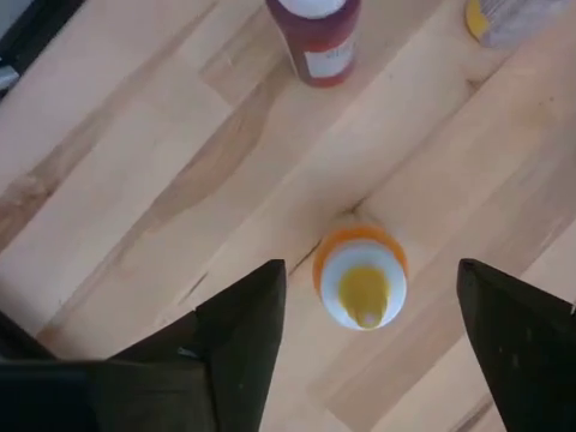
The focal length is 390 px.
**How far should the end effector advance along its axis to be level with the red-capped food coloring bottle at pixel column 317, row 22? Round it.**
Approximately 5 cm.

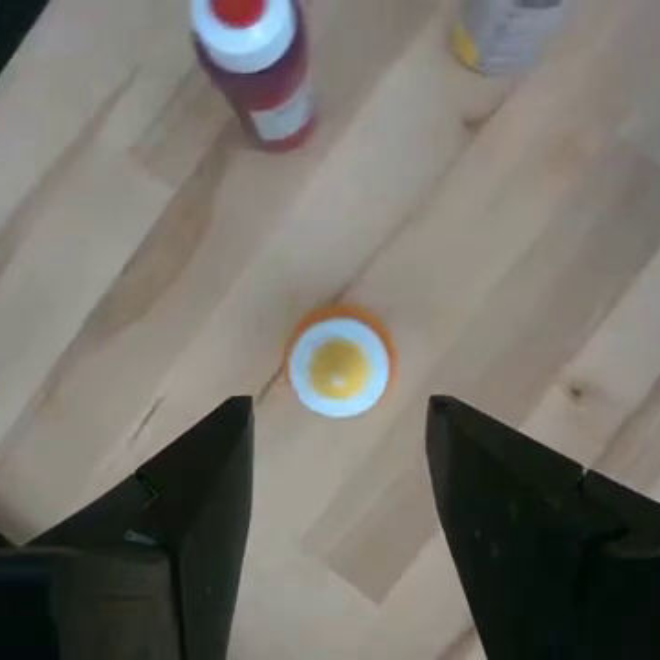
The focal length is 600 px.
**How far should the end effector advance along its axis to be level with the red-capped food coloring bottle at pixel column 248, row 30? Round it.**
Approximately 8 cm.

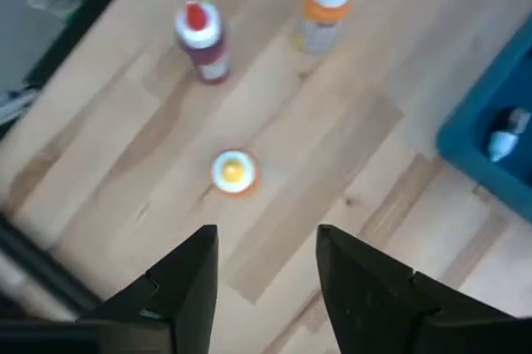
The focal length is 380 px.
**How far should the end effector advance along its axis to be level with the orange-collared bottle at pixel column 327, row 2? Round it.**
Approximately 18 cm.

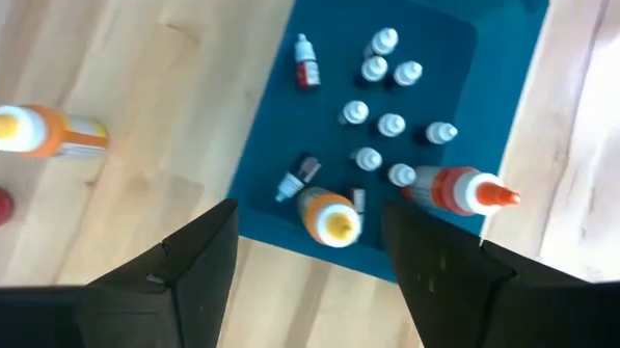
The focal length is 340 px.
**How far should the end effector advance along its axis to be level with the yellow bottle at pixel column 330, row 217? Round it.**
Approximately 9 cm.

